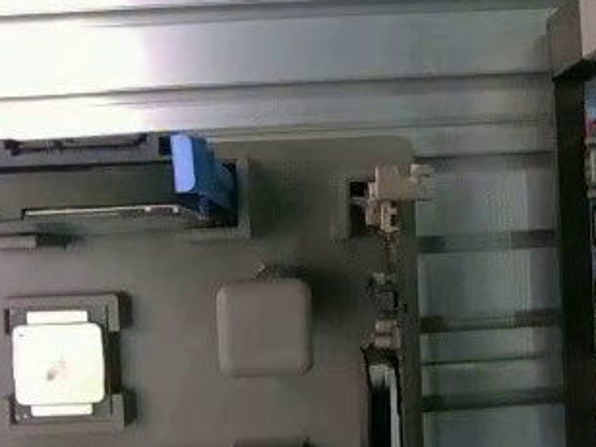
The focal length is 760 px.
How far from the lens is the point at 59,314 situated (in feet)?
1.18

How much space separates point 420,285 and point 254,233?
8.7 cm

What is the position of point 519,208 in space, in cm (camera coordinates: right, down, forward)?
(11.1, -0.8, 37.9)

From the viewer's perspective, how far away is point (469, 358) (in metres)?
0.38

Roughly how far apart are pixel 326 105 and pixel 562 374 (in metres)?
0.18

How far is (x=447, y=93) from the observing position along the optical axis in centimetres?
38.0

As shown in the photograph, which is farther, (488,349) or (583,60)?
(488,349)

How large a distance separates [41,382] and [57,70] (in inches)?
5.98

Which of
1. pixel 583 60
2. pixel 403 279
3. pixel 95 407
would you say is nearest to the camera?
pixel 403 279

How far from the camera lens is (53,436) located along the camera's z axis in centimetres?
36.9

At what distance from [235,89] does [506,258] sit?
0.16 metres

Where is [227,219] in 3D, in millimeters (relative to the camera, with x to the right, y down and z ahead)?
(-31, -1, 336)

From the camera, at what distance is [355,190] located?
0.34 meters

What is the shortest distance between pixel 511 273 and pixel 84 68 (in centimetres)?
23.6

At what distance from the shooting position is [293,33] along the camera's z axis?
15.04 inches

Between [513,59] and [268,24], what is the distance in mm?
123

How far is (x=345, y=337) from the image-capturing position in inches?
14.68

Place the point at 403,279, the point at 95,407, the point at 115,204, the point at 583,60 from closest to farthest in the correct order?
the point at 115,204, the point at 403,279, the point at 583,60, the point at 95,407

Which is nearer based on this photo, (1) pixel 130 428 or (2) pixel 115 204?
(2) pixel 115 204

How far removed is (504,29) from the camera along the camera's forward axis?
1.246 ft

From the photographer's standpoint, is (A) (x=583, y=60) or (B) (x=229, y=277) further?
(B) (x=229, y=277)

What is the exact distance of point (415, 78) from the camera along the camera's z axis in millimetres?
381

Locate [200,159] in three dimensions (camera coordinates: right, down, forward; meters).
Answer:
(-0.028, -0.018, 0.221)
